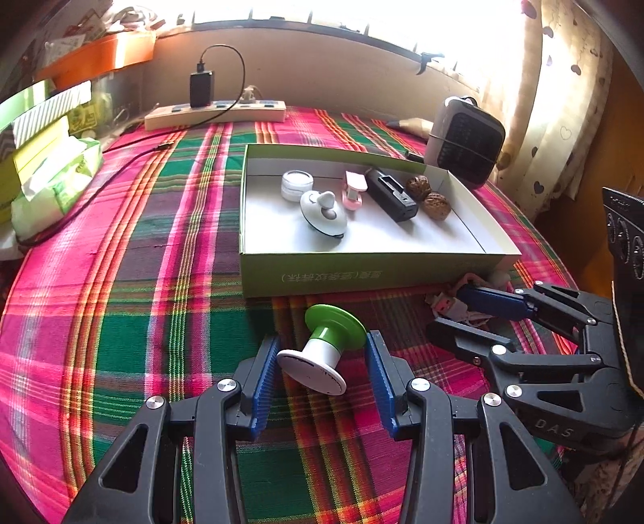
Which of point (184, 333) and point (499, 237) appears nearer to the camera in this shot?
point (184, 333)

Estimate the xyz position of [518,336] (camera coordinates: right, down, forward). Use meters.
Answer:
(0.173, 0.054, 0.163)

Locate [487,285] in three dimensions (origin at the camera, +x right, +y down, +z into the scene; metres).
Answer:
(0.133, 0.009, 0.167)

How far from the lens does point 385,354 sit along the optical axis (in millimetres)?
97

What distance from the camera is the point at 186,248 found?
6.10 inches

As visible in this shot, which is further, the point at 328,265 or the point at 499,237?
the point at 499,237

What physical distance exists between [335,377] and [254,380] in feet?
0.10

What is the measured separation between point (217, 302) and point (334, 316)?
2.78 inches

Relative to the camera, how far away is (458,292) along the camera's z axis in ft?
0.53

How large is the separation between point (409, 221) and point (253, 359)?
0.19m

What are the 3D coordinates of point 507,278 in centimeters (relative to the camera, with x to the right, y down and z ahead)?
(16.3, 0.3, 17.4)

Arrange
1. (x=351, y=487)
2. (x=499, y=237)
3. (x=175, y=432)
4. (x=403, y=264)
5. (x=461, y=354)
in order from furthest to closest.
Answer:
(x=499, y=237) → (x=403, y=264) → (x=461, y=354) → (x=351, y=487) → (x=175, y=432)

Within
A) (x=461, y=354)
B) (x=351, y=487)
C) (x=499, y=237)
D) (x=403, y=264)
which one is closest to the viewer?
(x=351, y=487)

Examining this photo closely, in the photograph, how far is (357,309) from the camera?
5.99 inches

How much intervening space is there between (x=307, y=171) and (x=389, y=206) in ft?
0.29

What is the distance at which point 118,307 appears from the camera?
4.54 inches

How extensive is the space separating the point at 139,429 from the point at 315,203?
0.17 m

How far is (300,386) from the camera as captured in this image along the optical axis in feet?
0.38

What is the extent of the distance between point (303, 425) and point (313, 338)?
1.73 inches

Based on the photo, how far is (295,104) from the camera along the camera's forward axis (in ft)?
1.63

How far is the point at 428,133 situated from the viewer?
1.479 ft

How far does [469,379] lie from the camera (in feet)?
0.43

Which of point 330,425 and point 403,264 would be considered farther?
point 403,264
